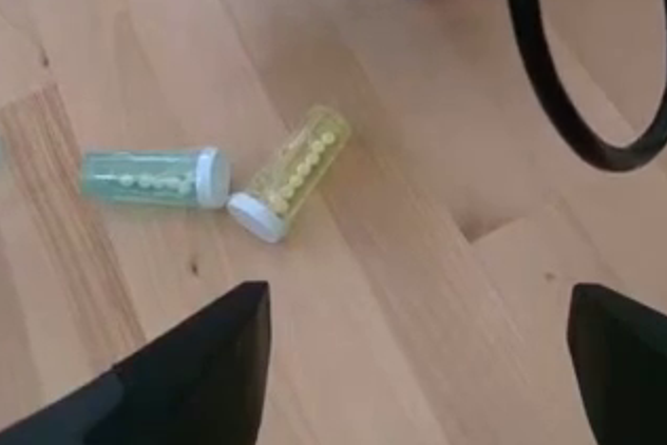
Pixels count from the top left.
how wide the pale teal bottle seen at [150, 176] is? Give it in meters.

0.024

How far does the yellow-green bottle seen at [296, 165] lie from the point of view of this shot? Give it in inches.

12.0

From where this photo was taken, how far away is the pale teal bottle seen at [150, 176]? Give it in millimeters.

299

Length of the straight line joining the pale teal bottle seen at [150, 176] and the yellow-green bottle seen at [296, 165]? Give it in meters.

0.064

